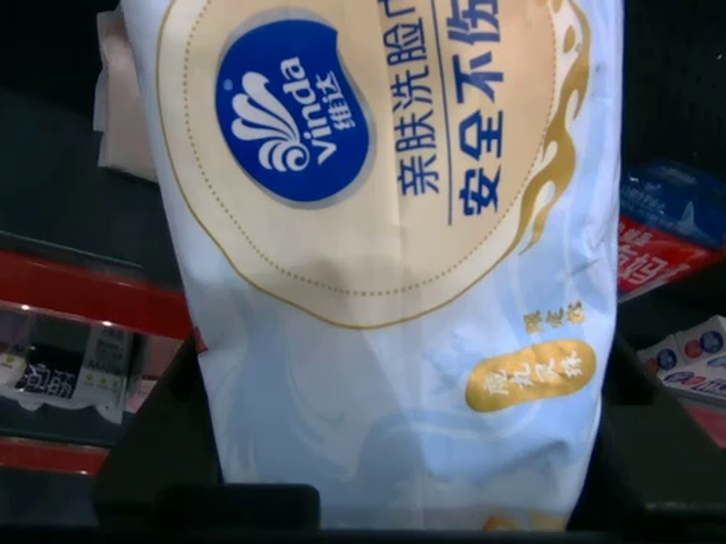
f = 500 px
The distance between the lens and the point at 31,438 is 61.4 cm.
Between the point at 720,339 and the point at 43,254, the greater distance from the camera belongs to the point at 720,339.
From where the picture was taken, the point at 114,364 is about 66.8 cm away.
Between the point at 31,95 and the point at 32,482, the greater distance from the camera belongs to the point at 32,482.
The camera is separated from the point at 38,380 by 59.8 cm.
